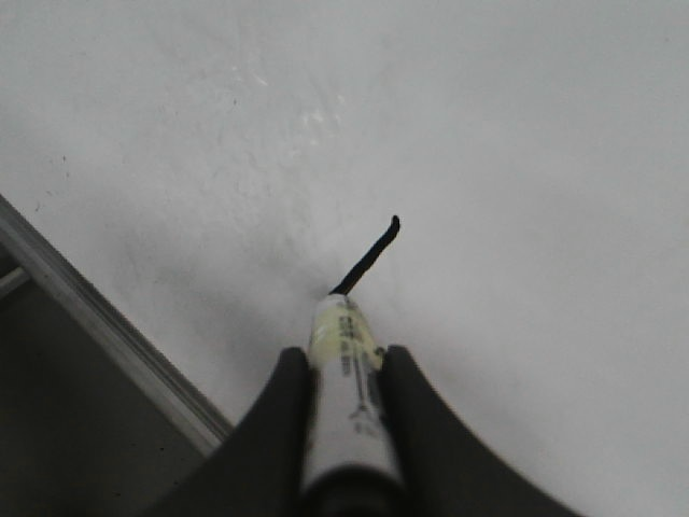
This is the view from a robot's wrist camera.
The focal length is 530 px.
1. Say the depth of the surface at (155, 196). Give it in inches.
Somewhere near 8.8 in.
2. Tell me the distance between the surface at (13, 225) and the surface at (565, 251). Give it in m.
My estimate is 0.254 m.
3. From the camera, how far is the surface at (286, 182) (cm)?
Somewhere near 19.6 cm.
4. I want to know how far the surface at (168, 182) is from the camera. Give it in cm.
It's about 21.9 cm away.
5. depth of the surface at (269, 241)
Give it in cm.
20.2 cm, roughly.
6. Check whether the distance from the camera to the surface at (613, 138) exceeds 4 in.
Yes
